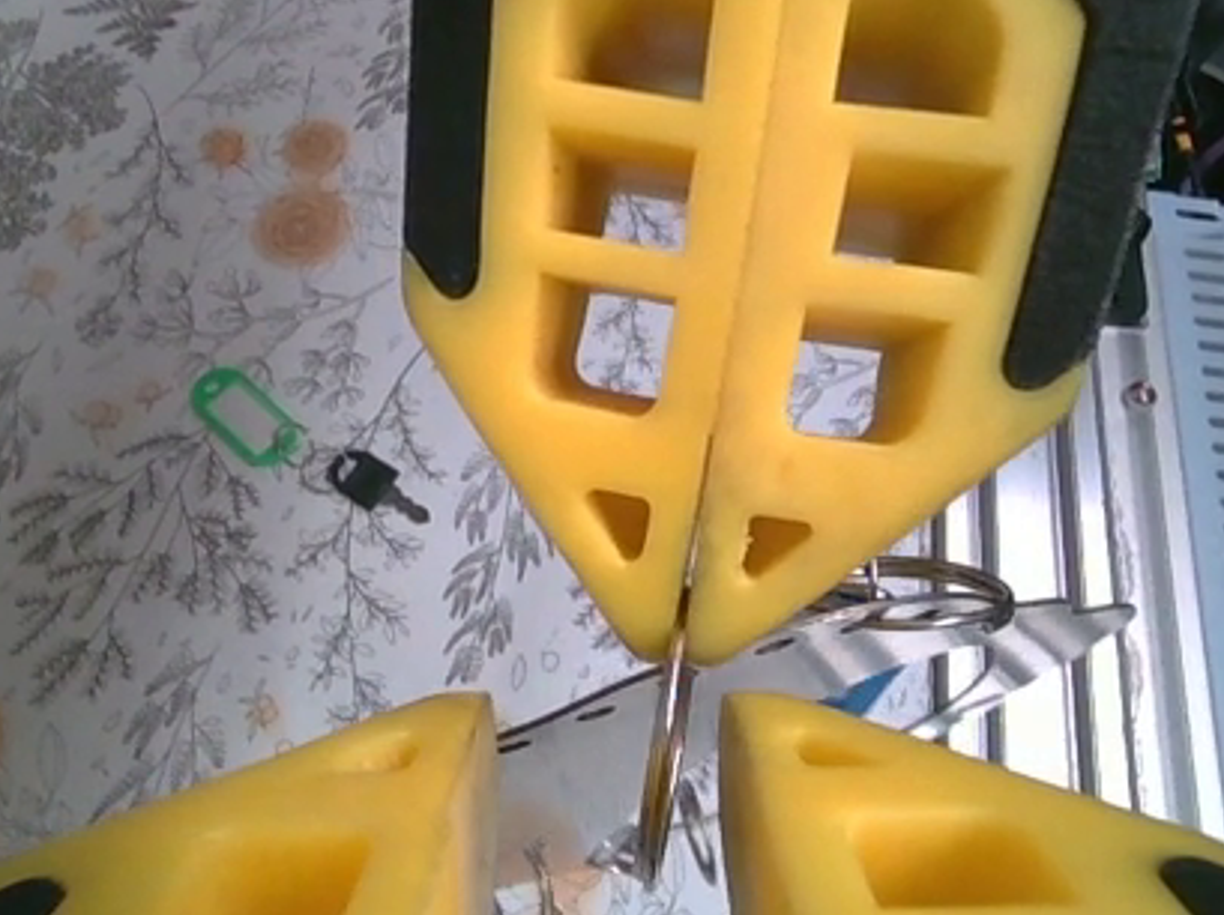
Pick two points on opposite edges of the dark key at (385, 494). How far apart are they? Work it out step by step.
Physical size ≈ 4.0 cm
Edge pixels: (337, 458), (423, 523)
Size in the image = √((423 - 337)² + (523 - 458)²) = 108 px
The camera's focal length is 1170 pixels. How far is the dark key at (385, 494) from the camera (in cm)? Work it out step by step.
Depth = focal length × physical size / size in the image = 1170 × 4.0 / 108 = 43.3 cm
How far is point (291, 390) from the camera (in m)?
0.441
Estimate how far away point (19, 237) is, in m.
0.474
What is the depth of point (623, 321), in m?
0.457
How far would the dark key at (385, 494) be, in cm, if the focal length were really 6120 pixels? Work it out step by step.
Depth = focal length × physical size / size in the image = 6120 × 4.0 / 108 = 226.7 cm
